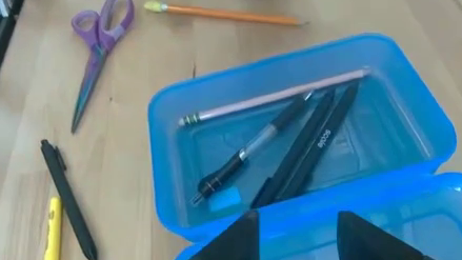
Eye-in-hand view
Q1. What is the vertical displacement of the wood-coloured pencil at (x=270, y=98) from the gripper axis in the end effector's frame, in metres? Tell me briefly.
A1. Shift 0.010 m up to line up.

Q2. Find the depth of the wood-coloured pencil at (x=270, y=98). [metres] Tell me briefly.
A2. Somewhere near 0.319 m.

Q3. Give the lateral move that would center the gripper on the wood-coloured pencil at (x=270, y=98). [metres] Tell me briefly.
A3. 0.006 m left, approximately.

